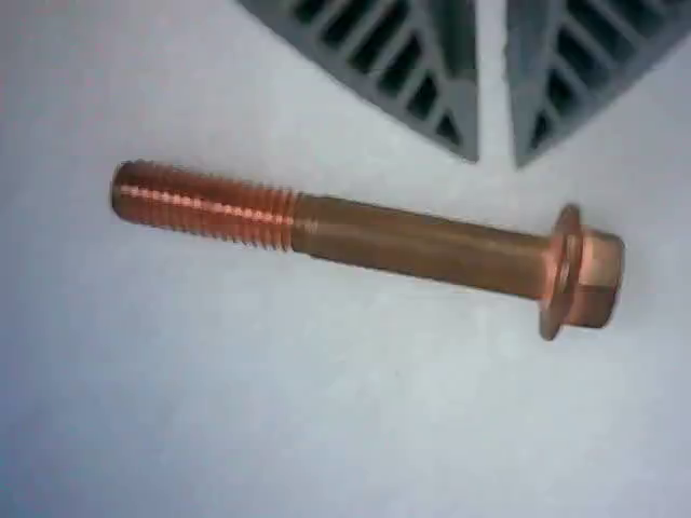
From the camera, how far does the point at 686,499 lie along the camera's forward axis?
14.5 centimetres

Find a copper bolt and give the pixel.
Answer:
(367, 239)
